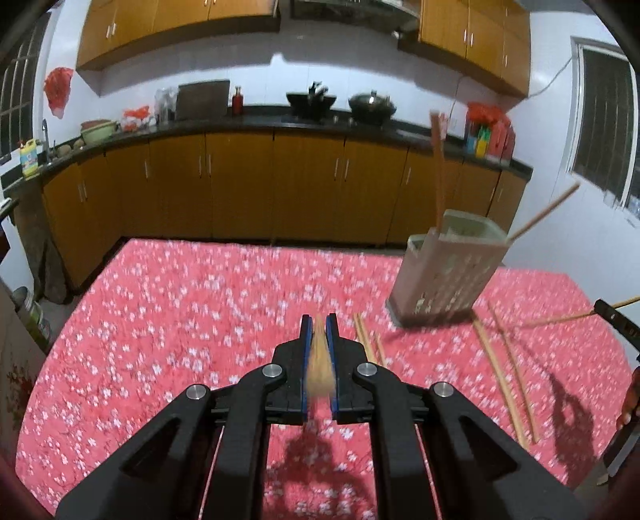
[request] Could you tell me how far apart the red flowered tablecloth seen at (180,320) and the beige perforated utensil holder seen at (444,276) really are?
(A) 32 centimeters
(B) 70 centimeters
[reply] A
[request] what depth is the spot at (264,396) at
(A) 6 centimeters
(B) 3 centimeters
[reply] A
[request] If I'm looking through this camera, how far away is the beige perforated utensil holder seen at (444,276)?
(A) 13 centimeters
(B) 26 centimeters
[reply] B
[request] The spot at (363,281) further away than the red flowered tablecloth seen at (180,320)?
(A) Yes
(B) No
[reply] A
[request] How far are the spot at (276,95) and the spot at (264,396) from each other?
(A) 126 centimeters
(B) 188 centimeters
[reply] B
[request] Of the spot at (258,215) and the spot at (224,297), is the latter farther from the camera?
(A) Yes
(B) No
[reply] B
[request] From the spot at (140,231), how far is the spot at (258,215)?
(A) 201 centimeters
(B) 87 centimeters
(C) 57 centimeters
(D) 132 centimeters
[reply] B
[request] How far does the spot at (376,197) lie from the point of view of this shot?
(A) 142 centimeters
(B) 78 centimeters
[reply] A
